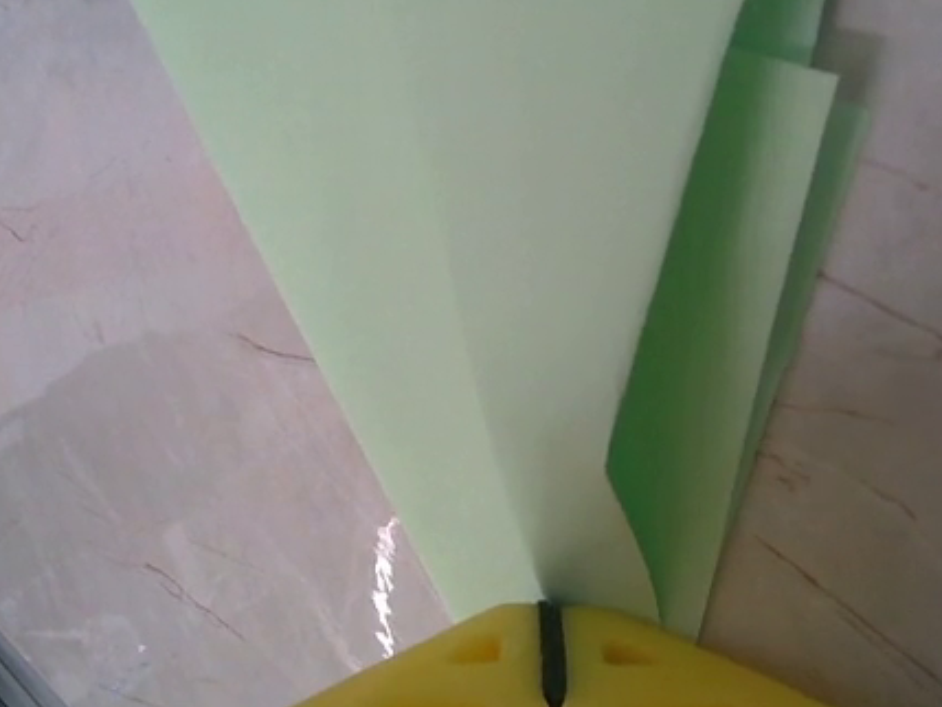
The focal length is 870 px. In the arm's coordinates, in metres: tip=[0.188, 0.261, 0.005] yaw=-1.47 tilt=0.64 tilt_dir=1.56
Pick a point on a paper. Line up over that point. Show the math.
Paper: at (446, 86)
Spot straight below the gripper: (567, 647)
Error right in the image ≈ -0.012 m
Error up in the image ≈ 0.060 m
Image right, in the arm's axes = (cos(yaw), sin(yaw)) = (cos(-1.47), sin(-1.47)) = (0.101, -0.995)
Image up, in the arm's axes = (-sin(yaw), cos(yaw)) = (0.995, 0.101)
Move = error right × image right + error up × image up = -0.012 × (0.101, -0.995) + 0.060 × (0.995, 0.101) = (0.058, 0.018) m
Goal = tip + move = (0.188, 0.261) + (0.058, 0.018) = (0.246, 0.279) m
Length of the move = √(0.058² + 0.018²) = 0.061 m
Lined up before moving (within 0.02 m)? 0.061 ≥ 0.02, so no
